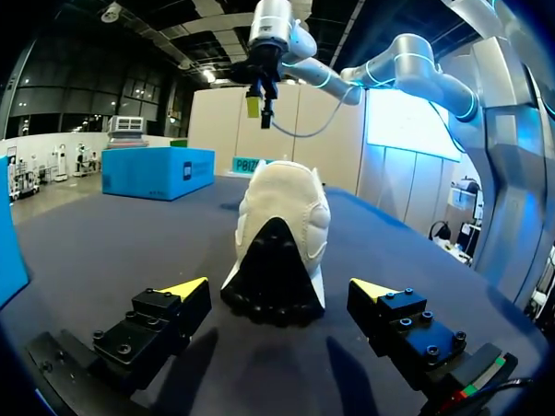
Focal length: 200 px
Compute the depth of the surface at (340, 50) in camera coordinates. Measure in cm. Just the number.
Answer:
385.9
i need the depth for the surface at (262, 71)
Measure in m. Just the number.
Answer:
0.311
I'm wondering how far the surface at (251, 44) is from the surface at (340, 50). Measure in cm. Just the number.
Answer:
564.0
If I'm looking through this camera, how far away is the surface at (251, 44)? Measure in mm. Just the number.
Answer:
319
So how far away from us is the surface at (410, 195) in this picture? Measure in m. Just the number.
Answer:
2.115
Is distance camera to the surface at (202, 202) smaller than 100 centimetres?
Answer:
Yes
